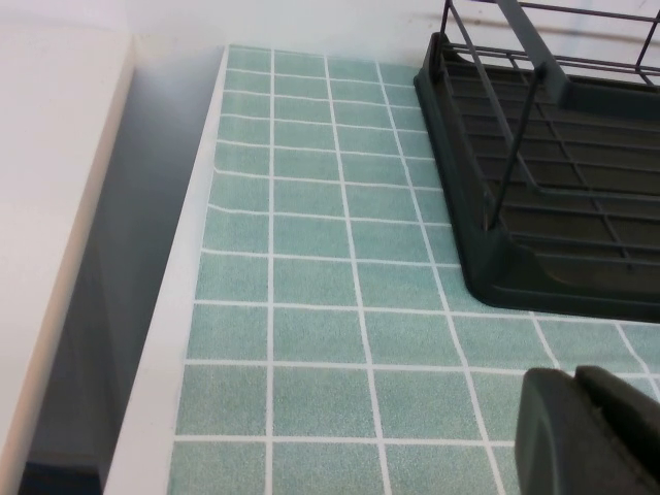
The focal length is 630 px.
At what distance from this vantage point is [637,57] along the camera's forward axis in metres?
0.641

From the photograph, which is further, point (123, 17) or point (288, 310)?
point (123, 17)

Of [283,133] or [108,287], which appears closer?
[283,133]

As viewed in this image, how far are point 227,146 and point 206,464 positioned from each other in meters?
0.256

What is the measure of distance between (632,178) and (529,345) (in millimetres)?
203

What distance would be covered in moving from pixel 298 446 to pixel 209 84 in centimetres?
43.5

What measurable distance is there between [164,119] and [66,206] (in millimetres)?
266

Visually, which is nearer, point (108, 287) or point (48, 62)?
point (48, 62)

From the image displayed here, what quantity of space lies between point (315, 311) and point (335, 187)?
0.410 ft

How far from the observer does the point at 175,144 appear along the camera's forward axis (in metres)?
0.649

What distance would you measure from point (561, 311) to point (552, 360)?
0.038 metres

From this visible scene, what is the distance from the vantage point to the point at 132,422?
269 millimetres

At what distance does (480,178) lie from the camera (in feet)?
1.271

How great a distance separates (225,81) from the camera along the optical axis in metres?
0.532

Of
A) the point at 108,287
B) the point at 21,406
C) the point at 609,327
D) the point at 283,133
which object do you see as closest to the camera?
the point at 21,406

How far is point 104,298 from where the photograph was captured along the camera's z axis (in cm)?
76.8

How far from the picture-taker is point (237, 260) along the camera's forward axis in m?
0.360

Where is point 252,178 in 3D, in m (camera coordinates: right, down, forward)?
(-0.055, -0.051, 0.427)

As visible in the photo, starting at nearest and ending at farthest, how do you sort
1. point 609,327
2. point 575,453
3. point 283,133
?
point 575,453 → point 609,327 → point 283,133

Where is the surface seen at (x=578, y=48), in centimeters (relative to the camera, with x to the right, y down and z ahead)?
(24.6, -20.5, 63.4)

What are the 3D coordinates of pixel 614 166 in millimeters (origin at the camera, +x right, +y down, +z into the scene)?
(208, -64, 467)

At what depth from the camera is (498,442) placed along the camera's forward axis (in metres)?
0.284

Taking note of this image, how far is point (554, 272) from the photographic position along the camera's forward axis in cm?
35.1
